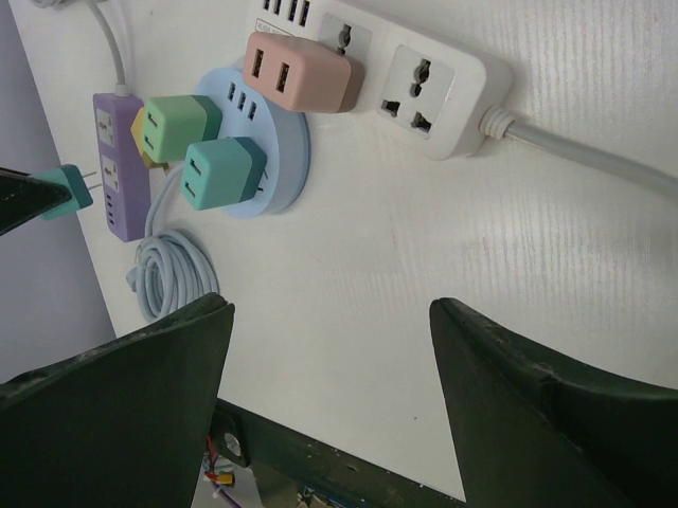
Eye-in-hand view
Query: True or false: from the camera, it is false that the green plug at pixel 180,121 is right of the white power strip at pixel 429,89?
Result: True.
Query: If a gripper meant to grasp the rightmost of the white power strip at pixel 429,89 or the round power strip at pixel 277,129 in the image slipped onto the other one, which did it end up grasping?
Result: The round power strip.
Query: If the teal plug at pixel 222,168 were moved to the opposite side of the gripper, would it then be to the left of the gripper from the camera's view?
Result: No.
